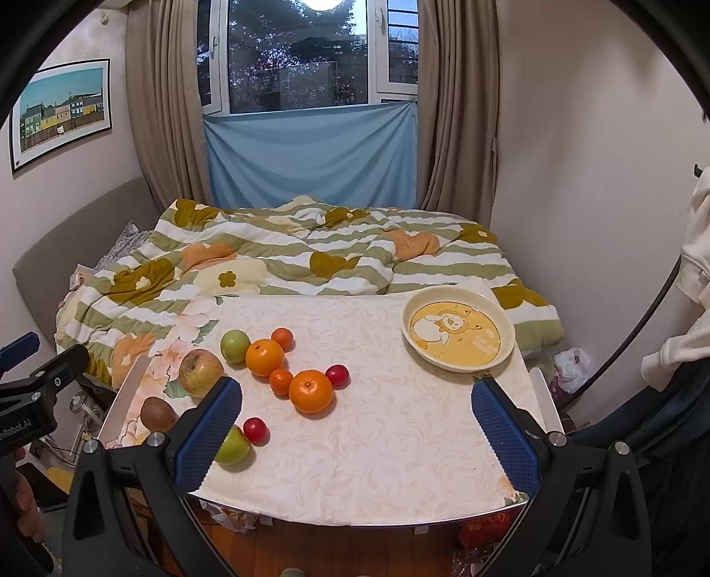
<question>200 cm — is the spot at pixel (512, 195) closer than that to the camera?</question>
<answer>yes</answer>
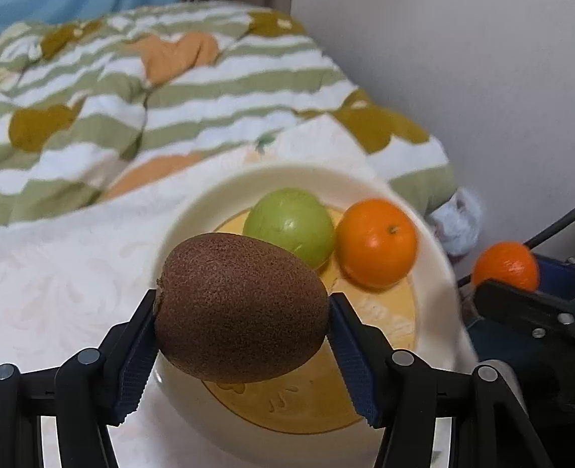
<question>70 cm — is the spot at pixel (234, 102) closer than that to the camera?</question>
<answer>yes</answer>
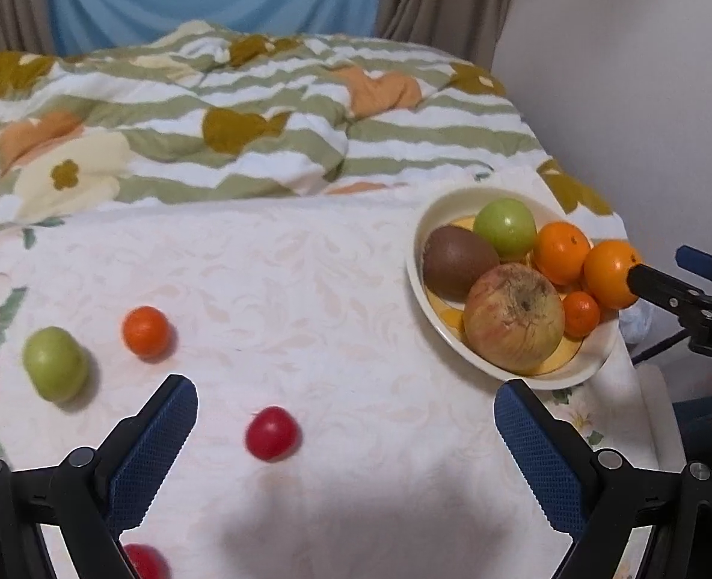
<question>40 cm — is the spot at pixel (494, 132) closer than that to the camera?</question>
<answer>no</answer>
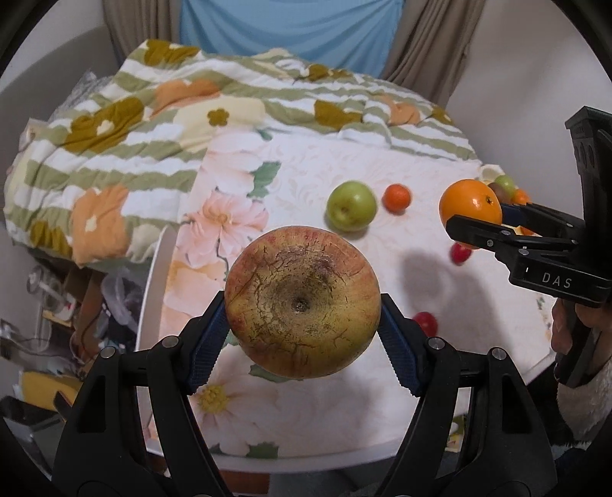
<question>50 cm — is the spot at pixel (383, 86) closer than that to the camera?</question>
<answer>no</answer>
